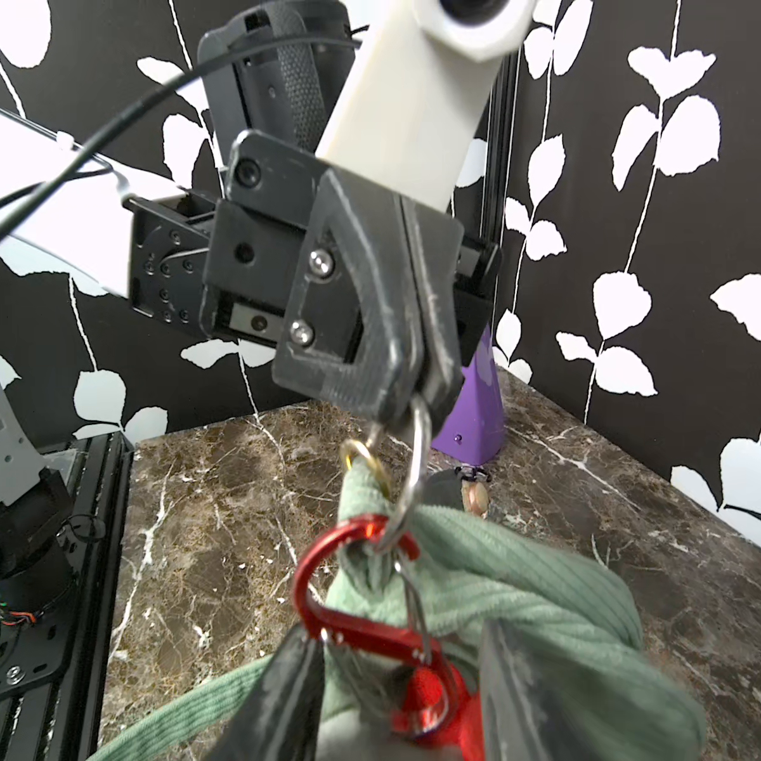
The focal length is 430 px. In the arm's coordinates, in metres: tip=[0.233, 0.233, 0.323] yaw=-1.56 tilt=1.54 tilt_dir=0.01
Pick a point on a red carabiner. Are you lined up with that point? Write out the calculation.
Red carabiner: pixel (335, 627)
Going straight down, the gripper lands at: (398, 634)
Error right in the picture: about -0.013 m
Error up in the picture: about -0.005 m
Picture right, in the arm's axes = (cos(yaw), sin(yaw)) = (cos(-1.56), sin(-1.56)) = (0.011, -1.000)
Picture up, in the arm's axes = (-sin(yaw), cos(yaw)) = (1.000, 0.011)
Move = error right * picture right + error up * picture up = -0.013 * (0.011, -1.000) + (-0.005) * (1.000, 0.011) = (-0.005, 0.013) m
Goal = tip + move = (0.233, 0.233) + (-0.005, 0.013) = (0.228, 0.246) m
Length of the move = sqrt((-0.005)^2 + 0.013^2) = 0.014 m
Lined up (within 0.02 m)? 0.014 < 0.02, so yes
